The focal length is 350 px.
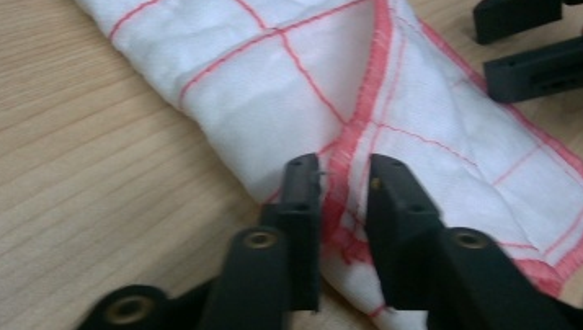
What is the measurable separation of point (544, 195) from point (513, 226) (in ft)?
0.17

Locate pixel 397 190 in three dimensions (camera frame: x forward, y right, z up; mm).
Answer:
(79, 24, -6)

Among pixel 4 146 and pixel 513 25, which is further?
pixel 513 25

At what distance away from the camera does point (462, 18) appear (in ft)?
0.66

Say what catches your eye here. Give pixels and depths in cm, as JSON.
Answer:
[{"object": "cloth", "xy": [275, 84], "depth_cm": 10.8}]

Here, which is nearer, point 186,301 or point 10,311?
point 186,301

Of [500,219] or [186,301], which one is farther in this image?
[500,219]

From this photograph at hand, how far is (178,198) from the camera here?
116 millimetres

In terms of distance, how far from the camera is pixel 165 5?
132mm

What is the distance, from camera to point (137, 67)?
13.1cm

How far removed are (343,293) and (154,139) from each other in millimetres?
81

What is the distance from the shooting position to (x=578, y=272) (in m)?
0.14

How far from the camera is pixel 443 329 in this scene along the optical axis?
6.2 cm

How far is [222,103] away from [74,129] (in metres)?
0.06

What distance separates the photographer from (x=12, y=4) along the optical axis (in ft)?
0.46

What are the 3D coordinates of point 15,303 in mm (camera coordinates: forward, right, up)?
(94, -71, -36)

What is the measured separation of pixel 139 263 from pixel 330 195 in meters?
0.06

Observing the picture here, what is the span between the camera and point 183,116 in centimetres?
13.0
